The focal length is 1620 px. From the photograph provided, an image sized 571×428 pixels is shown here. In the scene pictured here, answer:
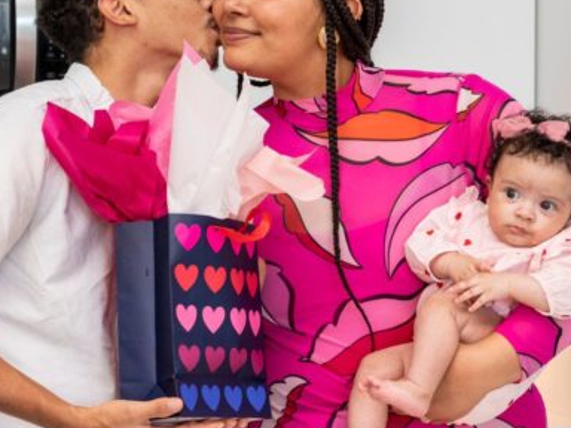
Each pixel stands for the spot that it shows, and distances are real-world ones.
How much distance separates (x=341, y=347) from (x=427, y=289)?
0.13m

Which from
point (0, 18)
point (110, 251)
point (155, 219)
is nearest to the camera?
point (155, 219)

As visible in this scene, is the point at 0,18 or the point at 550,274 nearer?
the point at 550,274

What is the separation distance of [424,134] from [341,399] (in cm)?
36

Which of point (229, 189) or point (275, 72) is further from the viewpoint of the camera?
point (275, 72)

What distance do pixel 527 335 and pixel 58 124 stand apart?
0.66 metres

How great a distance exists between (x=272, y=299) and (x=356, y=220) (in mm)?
147

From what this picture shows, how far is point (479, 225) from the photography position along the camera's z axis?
214 centimetres

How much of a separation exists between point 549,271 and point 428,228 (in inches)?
6.3

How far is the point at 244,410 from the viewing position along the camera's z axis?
5.70ft

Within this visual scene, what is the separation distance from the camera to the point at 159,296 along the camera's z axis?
1694 millimetres

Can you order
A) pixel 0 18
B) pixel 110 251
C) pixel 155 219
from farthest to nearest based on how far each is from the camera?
1. pixel 0 18
2. pixel 110 251
3. pixel 155 219

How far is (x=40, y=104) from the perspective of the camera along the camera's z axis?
198 centimetres

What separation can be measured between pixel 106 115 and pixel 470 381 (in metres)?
0.58

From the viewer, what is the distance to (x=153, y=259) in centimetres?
171

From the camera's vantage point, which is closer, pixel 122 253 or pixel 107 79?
pixel 122 253

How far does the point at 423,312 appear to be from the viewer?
2.07 m

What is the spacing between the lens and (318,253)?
208cm

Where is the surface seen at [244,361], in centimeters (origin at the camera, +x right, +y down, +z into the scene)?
(-4, 16, 174)

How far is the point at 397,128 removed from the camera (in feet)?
7.01

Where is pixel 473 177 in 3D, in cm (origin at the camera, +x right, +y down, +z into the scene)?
(25, -5, 219)

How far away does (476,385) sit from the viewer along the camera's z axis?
205 centimetres

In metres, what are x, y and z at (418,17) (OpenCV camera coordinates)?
(0.27, -0.40, 3.33)
